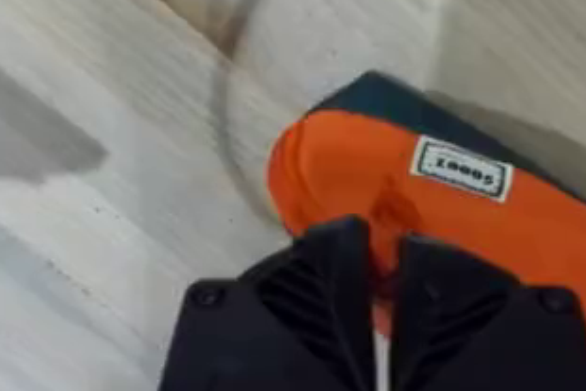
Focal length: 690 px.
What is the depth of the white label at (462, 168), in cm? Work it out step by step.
Real span ≈ 3.6 cm
Edge pixels: (415, 154), (509, 183)
Span in the image = sqrt((509 - 415)^2 + (183 - 154)^2) = 98 px
Depth = focal length * real span / span in the image = 690 * 3.6 / 98 = 25.3 cm
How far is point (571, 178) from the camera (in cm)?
29.5
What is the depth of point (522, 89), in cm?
28.5
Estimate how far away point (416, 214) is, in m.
0.236
